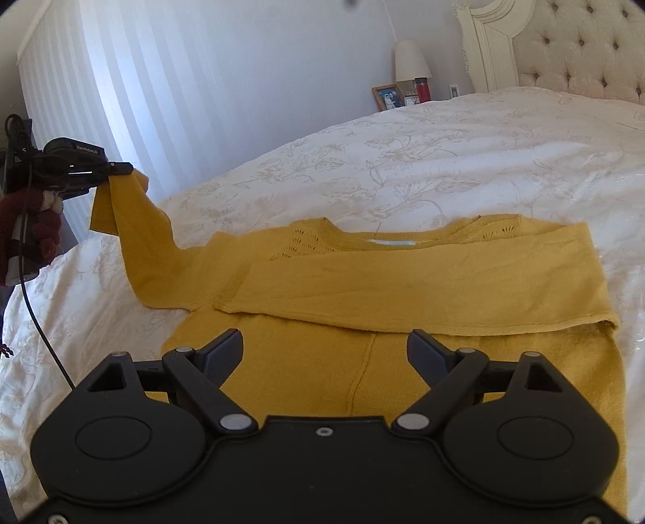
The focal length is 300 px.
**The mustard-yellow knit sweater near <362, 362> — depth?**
Approximately 20.7 centimetres.

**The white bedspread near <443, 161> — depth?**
Close to 44.0 centimetres.

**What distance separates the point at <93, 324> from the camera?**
Estimated at 34.7 centimetres.

